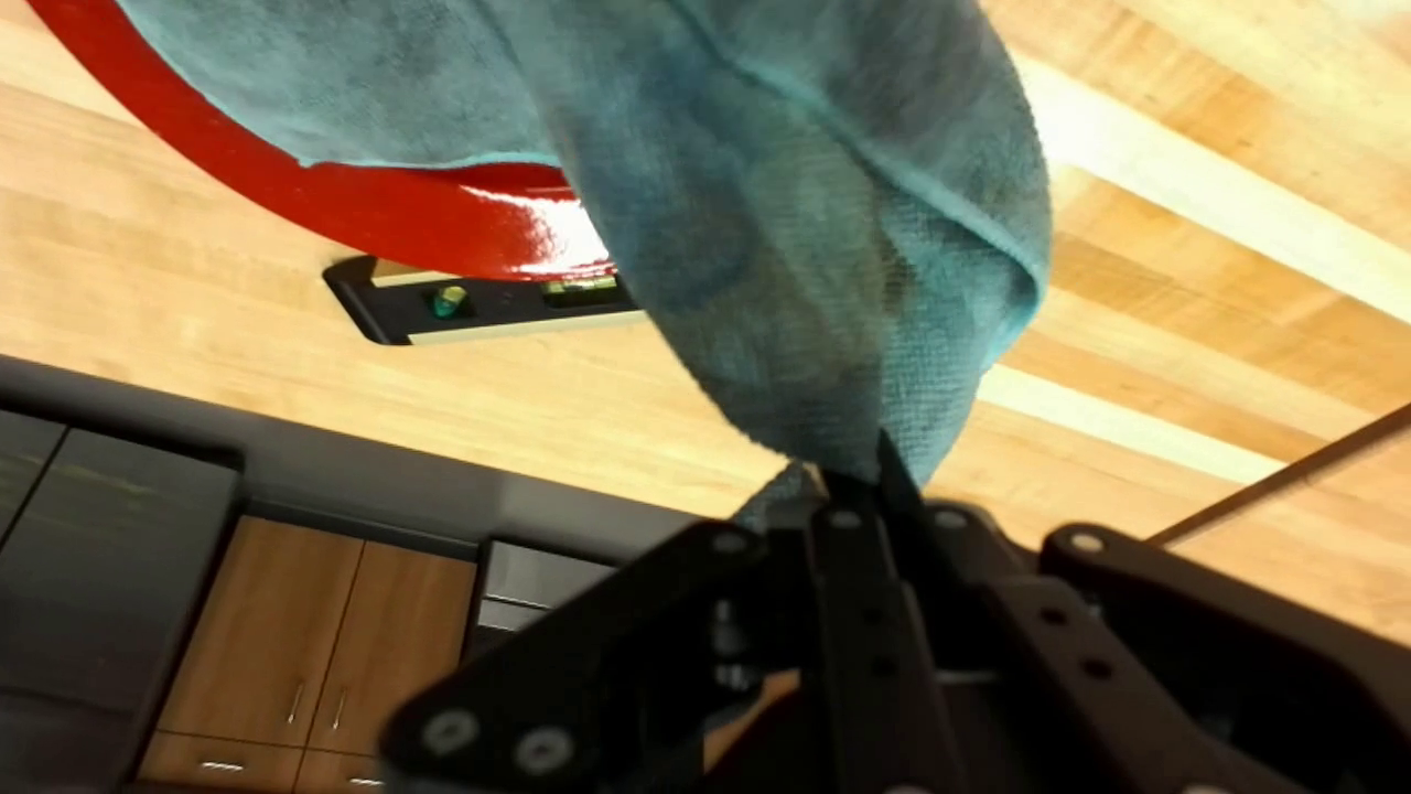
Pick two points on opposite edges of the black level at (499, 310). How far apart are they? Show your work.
Actual size ≈ 12.0 cm
Edge pixels: (337, 297), (622, 320)
Apparent size = √((622 - 337)² + (320 - 297)²) = 286 px
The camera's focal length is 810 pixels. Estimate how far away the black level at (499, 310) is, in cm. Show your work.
Distance = focal length · actual size / apparent size = 810 · 12.0 / 286 = 34.0 cm
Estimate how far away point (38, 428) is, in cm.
213.2
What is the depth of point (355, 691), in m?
2.26
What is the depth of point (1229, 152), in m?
0.31
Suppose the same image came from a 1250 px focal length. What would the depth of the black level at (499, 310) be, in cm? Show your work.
Distance = focal length · actual size / apparent size = 1250 · 12.0 / 286 = 52.4 cm
